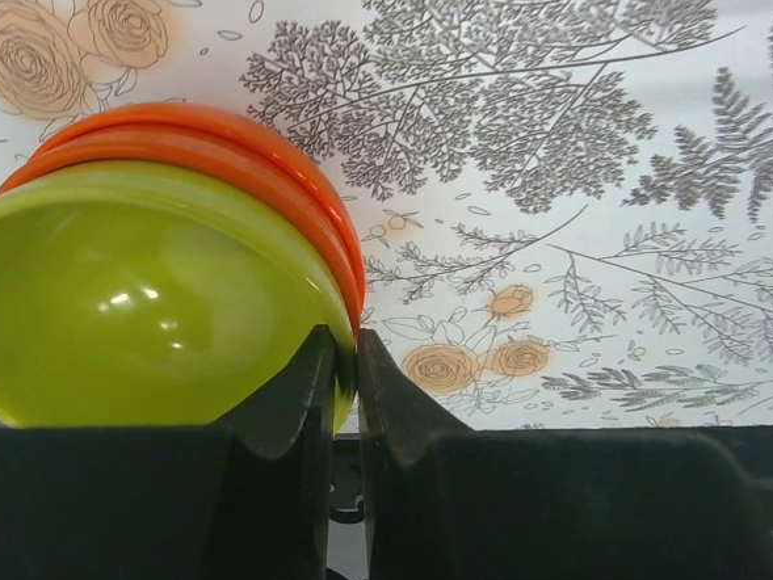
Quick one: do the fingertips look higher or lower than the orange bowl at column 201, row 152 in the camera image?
lower

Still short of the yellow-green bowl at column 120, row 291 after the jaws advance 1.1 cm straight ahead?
yes

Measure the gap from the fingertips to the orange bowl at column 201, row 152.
approximately 6.4 cm

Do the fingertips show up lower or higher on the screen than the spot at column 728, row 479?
higher

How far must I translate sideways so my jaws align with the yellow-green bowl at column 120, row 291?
left by 7.8 cm

